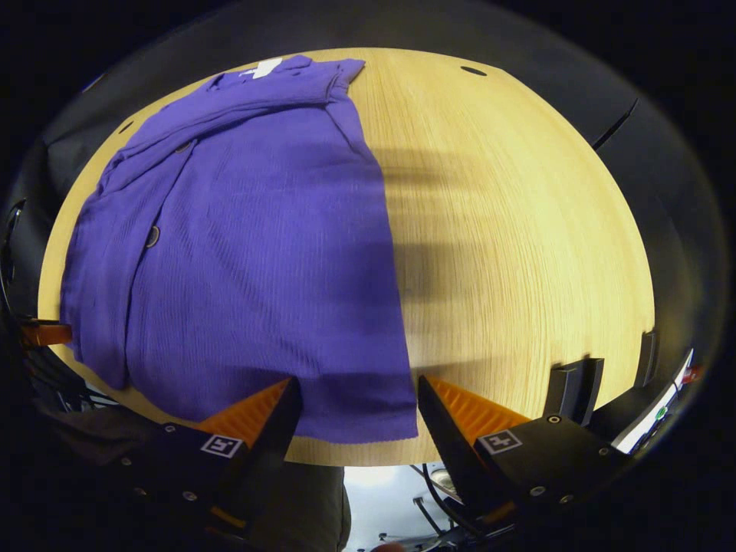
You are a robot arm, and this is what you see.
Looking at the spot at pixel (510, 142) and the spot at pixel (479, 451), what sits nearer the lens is the spot at pixel (479, 451).
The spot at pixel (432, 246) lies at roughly 16cm from the camera.
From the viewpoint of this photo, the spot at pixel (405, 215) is 16cm away.
